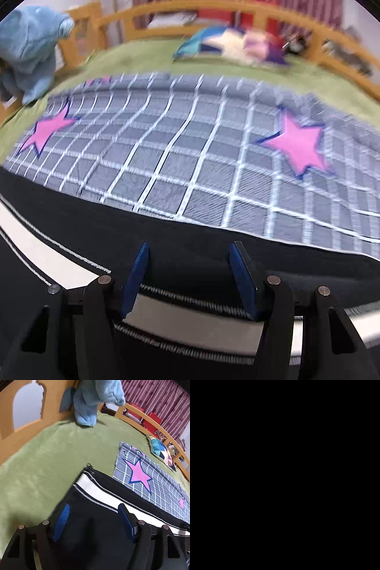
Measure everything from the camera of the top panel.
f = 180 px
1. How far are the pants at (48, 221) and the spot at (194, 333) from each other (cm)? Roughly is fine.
19 centimeters
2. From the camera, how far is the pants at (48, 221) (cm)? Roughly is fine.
16 centimeters
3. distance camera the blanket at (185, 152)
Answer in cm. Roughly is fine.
21 centimeters
